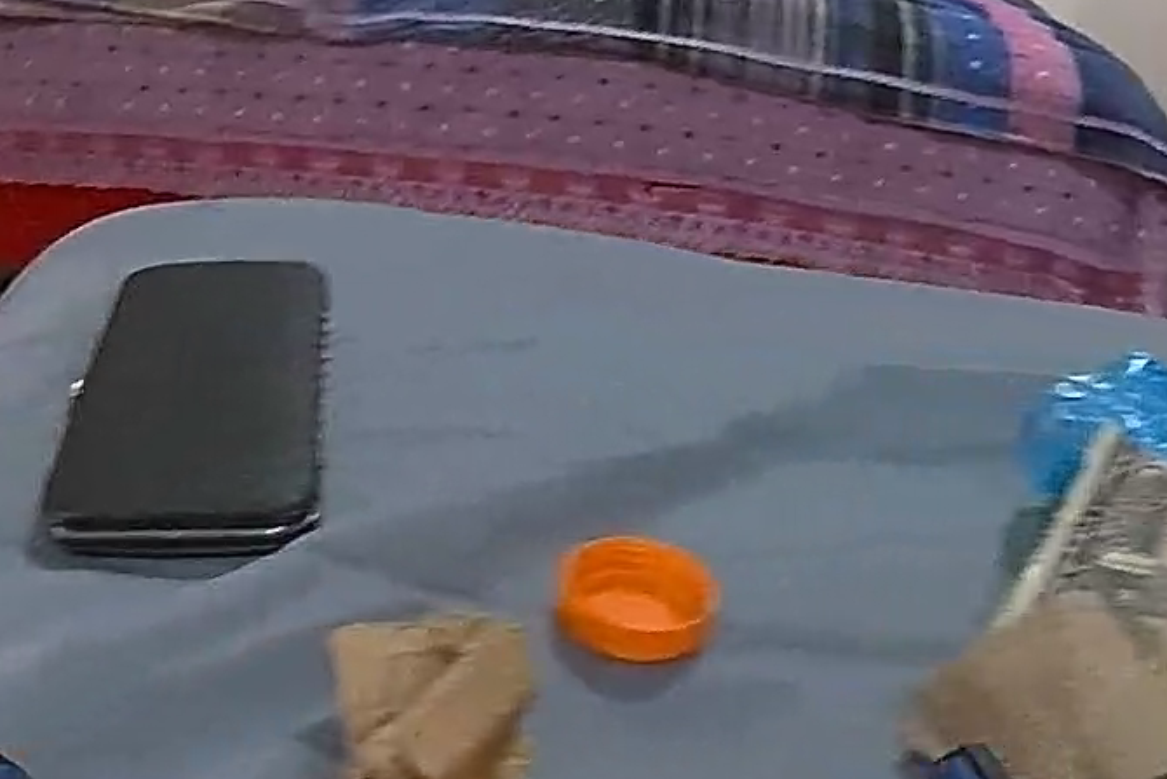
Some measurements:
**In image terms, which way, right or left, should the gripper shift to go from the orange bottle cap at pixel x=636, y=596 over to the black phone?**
left

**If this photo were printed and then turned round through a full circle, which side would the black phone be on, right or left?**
left

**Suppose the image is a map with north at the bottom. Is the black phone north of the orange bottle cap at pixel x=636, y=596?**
no

